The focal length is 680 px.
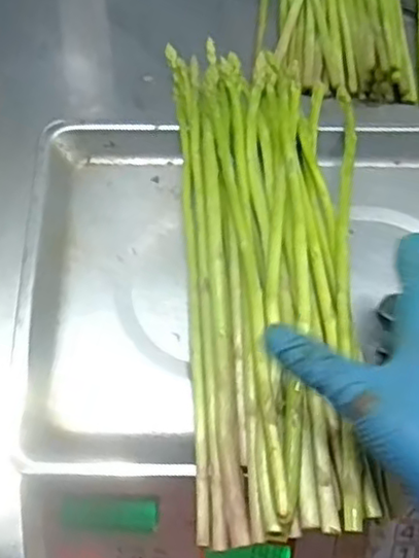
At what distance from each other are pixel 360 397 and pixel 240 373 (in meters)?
0.090

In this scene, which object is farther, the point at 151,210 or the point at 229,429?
the point at 151,210

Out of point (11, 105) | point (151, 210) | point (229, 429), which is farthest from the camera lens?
point (11, 105)

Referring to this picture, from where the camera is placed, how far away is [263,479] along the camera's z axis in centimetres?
33.7

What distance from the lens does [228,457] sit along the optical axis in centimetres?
35.8

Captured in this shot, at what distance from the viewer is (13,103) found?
0.637m

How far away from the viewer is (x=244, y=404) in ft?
1.207

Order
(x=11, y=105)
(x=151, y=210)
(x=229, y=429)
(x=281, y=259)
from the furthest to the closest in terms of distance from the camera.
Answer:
(x=11, y=105), (x=151, y=210), (x=281, y=259), (x=229, y=429)

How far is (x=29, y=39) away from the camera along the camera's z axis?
66.7 cm

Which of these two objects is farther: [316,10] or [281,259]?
[316,10]

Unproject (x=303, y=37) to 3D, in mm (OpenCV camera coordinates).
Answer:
(89, -229, 660)

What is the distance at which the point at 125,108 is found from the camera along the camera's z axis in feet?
2.107

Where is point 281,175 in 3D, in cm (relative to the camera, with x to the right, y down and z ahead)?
(4.5, -6.4, 43.1)

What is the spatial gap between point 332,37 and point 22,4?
306mm

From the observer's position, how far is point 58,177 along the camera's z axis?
46.3 centimetres

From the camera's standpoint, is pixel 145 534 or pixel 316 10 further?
pixel 316 10

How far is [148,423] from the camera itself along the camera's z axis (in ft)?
1.298

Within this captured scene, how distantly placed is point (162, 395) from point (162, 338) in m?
0.038

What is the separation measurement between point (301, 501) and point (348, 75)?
0.435 metres

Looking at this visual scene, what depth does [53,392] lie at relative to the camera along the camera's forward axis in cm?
40.0

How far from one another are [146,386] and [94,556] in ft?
0.387

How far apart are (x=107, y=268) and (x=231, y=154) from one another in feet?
0.356

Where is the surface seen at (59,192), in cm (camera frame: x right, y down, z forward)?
(-10.2, -5.8, 45.8)
